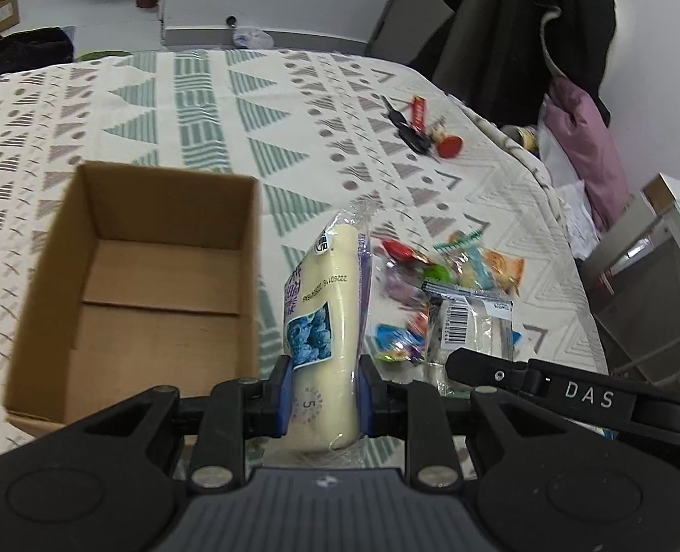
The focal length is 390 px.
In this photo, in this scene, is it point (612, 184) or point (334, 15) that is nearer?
point (612, 184)

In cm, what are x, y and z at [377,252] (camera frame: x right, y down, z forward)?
(4.1, -2.6, 42.8)

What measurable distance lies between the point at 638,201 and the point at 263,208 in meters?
0.474

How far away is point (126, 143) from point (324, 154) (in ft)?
0.826

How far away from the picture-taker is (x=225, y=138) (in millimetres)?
444

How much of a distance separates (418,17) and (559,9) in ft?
2.802

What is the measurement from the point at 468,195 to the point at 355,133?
0.611ft

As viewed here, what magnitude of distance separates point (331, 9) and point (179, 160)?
1411 mm

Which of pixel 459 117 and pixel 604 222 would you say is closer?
pixel 459 117

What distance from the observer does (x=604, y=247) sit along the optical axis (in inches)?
20.70

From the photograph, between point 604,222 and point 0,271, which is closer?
point 0,271

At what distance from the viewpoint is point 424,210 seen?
19.09 inches

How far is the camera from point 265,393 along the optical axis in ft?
0.343

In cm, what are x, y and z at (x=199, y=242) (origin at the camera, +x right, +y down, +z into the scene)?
(-13.0, -3.1, 34.1)

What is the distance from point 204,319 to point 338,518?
287mm

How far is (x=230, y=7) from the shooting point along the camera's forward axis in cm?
124.2

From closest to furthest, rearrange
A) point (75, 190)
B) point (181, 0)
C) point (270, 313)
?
point (75, 190) → point (270, 313) → point (181, 0)

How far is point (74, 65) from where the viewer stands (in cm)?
43.2

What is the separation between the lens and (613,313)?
0.837 meters

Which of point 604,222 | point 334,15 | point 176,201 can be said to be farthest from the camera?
point 334,15

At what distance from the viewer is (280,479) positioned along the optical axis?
5.9 cm

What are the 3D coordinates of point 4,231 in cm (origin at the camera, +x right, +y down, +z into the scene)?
(-34.8, -4.6, 28.6)

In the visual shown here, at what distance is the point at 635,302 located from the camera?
777 millimetres
